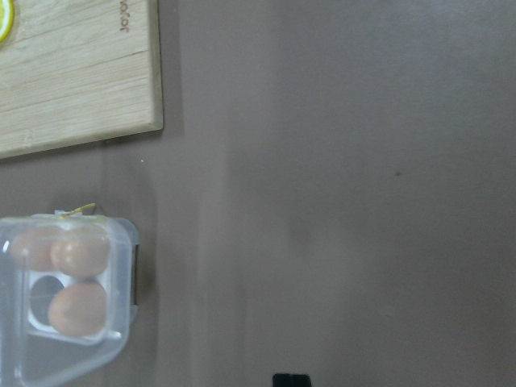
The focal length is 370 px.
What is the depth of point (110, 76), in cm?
32.6
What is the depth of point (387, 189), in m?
0.258
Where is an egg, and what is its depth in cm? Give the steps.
Location: (77, 314)
Endpoints: (48, 309), (106, 309)
Size in pixels = 106 - 48 = 58 px
Real size ≈ 4.2 cm
Depth = focal length · real size / size in pixels = 370 · 4.2 / 58 = 26.8 cm
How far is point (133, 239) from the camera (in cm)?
31.9
